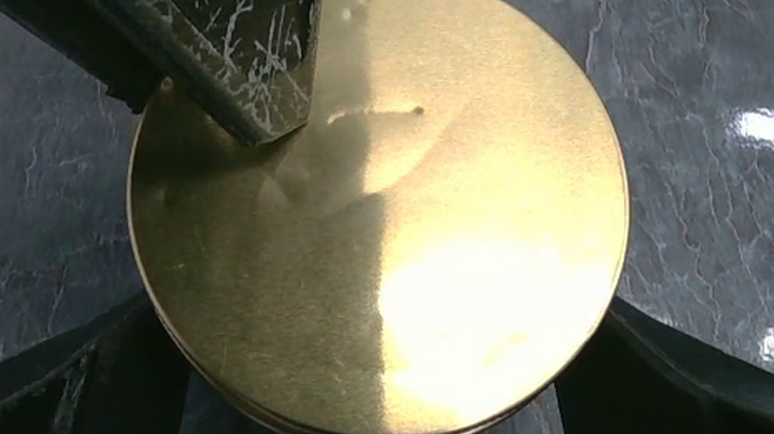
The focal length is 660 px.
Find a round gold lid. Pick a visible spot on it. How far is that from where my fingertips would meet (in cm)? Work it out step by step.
Where the fingertips would meet: at (374, 285), depth ≈ 14.9 cm
Round gold lid: at (383, 275), depth ≈ 9.9 cm
Forward = object depth − fingertip depth = 9.9 − 14.9 = -5.0 cm
Right of the fingertips ≈ 0.2 cm
Down from the fingertips ≈ -0.8 cm
Straight-line distance = √(forward² + right² + down²) = √((-5.0)² + 0.2² + (-0.8)²) = 5.1 cm
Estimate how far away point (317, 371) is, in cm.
9.4
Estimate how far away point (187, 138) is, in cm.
10.4
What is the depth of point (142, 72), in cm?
10.5
